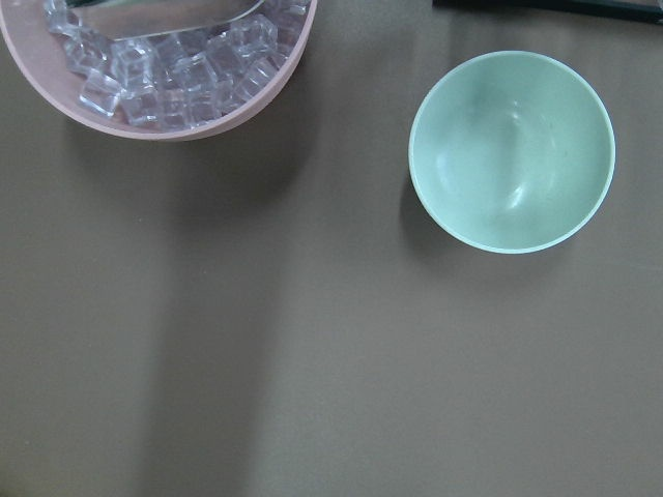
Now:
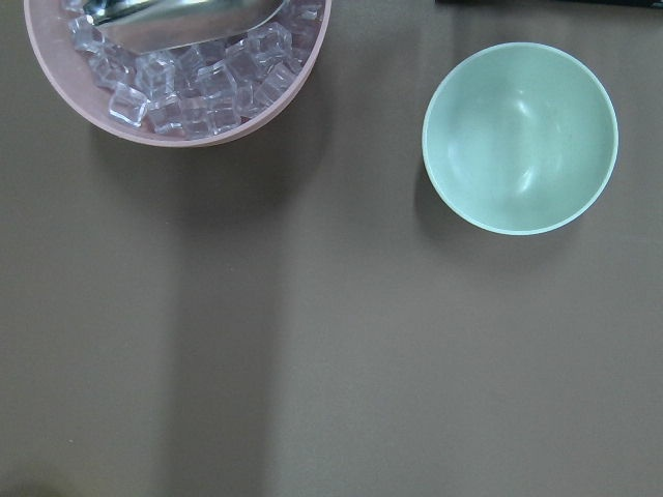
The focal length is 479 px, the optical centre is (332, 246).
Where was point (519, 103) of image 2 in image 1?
[514, 115]
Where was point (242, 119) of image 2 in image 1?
[221, 115]
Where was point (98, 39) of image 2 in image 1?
[74, 23]
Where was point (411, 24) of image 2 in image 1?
[407, 26]
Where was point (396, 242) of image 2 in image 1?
[378, 253]
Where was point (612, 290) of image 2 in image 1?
[601, 316]
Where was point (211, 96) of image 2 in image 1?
[190, 89]
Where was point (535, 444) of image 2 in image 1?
[512, 473]
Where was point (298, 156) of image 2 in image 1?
[281, 158]
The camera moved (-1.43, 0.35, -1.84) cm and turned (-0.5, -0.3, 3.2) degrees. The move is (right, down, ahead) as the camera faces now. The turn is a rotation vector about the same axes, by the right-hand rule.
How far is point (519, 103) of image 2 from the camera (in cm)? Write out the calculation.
Match in image 1: (514, 115)
Lens distortion: small
With the camera's turn undone = (514, 115) rotated by (0.5, 0.3, -3.2) degrees = (510, 100)
Disparity in x = 510 - 519 = -9 px, too small to triangulate
Depth by eye ≈ 37.8 cm
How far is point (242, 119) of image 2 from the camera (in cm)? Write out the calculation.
Match in image 1: (221, 115)
Lens distortion: small
With the camera's turn undone = (221, 115) rotated by (0.5, 0.3, -3.2) degrees = (216, 117)
Disparity in x = 216 - 242 = -26 px
Pixels from centre = 216 - 332 = -116 px
Depth = (focal length * move right - pixels from centre * move ahead) / disparity = (479 * (-1.43) - (-116) * (-1.84)) / (-26) = (-684.97 - 213.44) / (-26) = -898.41 / (-26) = 34.6 cm
